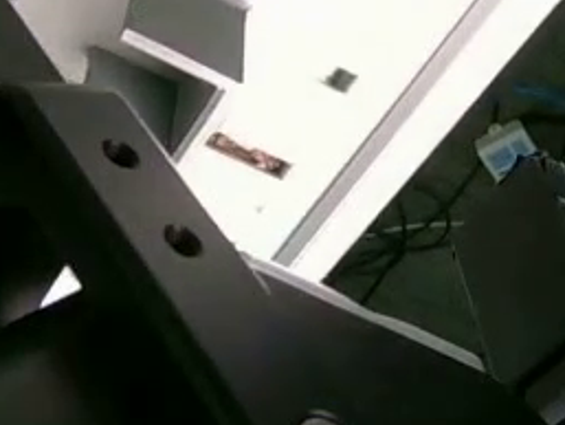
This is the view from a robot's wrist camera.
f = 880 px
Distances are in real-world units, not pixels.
d(the spot at pixel (18, 300), the spot at pixel (541, 375)) = 8 cm
the spot at pixel (383, 100) depth (from camera) = 28 cm
viewer distance to the spot at pixel (484, 56) = 27 cm
depth reading for the spot at pixel (18, 300) = 10 cm
range to the spot at pixel (9, 31) = 10 cm
